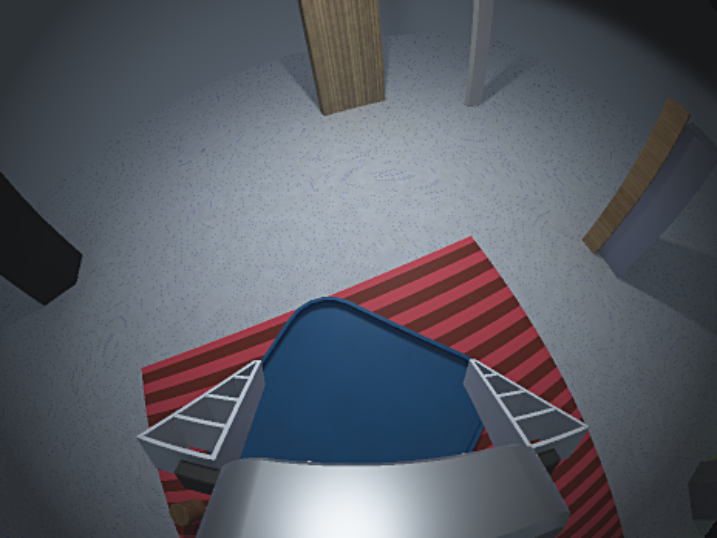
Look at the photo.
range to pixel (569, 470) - 21cm.
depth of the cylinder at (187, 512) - 19cm.
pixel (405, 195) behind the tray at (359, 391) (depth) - 118cm.
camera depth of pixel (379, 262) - 127cm.
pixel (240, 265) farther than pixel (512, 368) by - 104cm.
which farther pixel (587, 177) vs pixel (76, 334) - Pixel (587, 177).
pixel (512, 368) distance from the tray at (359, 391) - 19cm.
